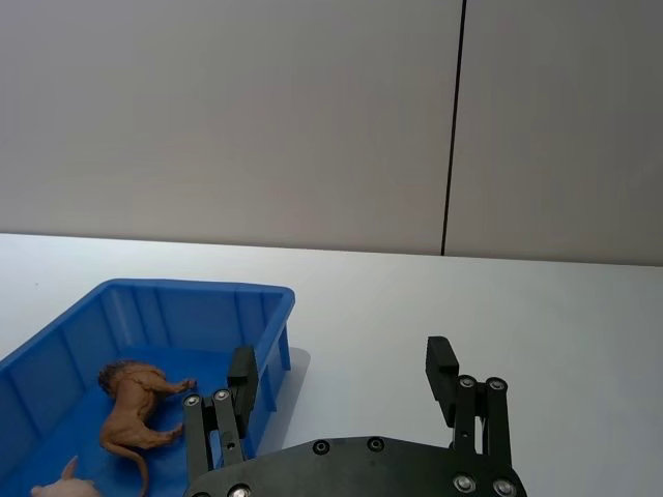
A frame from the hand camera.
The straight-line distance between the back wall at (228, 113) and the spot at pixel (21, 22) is 27.4 cm.
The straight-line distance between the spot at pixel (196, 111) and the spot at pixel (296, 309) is 28.3 cm.
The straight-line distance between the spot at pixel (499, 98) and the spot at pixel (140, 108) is 43.9 cm.
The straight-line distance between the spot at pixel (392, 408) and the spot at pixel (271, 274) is 24.3 cm.
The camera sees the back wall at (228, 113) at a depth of 50.8 cm.
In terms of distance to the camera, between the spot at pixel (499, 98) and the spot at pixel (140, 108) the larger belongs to the spot at pixel (140, 108).
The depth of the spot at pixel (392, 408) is 31.7 cm.
